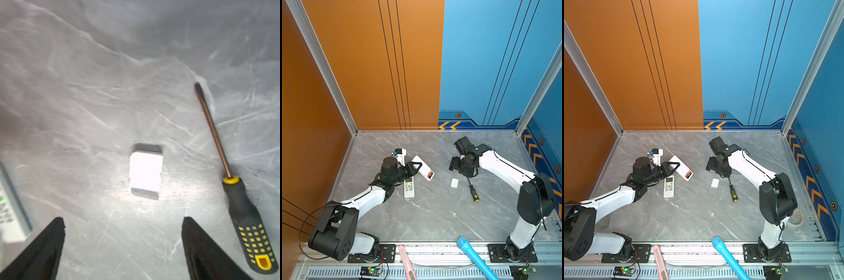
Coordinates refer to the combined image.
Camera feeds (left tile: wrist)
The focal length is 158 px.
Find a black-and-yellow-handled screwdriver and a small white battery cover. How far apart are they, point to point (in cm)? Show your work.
Black-and-yellow-handled screwdriver: at (243, 206), depth ≈ 15.7 cm
Small white battery cover: at (145, 173), depth ≈ 19.3 cm
Gap in the image plane ≈ 9.5 cm
Depth gap = 19.3 − 15.7 = 3.6 cm
Total distance = √(gap in the image plane² + depth gap²) = √(9.5² + 3.6²) = 10.2 cm
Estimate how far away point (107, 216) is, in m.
0.225
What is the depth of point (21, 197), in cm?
26.9
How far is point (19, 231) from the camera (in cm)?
26.5
